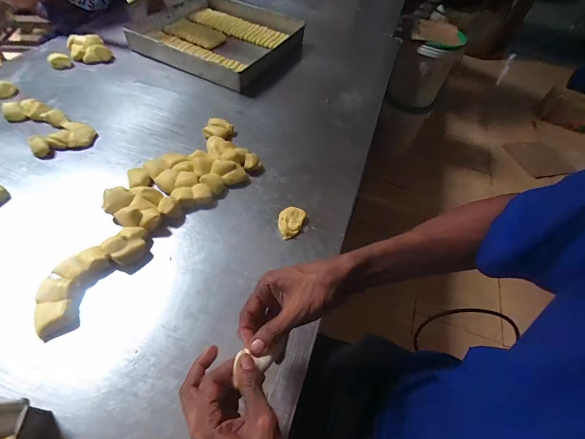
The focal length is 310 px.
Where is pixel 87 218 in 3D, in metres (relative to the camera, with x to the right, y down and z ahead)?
(-0.382, -0.002, 0.568)

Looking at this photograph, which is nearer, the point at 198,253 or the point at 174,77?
the point at 198,253

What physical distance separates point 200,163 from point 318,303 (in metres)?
0.42

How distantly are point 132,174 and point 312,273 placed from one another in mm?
477

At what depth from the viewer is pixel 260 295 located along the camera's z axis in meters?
0.34

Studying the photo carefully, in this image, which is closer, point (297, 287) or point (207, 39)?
point (297, 287)

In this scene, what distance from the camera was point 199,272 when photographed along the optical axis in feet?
1.68

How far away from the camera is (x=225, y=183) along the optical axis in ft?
2.04

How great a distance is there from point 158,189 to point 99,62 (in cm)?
56.6

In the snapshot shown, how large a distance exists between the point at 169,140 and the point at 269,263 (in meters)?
0.40

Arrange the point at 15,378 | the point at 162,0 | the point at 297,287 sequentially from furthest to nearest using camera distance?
the point at 162,0 → the point at 15,378 → the point at 297,287

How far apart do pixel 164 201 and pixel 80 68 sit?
0.62 meters

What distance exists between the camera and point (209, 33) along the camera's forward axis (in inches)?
41.09

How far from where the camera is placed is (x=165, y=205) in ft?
1.81

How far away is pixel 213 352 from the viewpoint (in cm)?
34.4

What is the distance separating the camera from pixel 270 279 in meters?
0.34

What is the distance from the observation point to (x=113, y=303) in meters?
0.47

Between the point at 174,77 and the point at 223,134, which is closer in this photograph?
the point at 223,134

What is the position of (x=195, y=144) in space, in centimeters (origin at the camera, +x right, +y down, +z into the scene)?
(-22.7, -17.4, 71.5)

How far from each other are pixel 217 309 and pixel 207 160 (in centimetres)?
30.8

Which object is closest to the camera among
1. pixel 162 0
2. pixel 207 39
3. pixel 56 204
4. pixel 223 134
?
pixel 56 204

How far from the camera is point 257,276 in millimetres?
513

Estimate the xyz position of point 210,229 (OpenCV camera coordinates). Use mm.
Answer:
(-152, 19, 564)
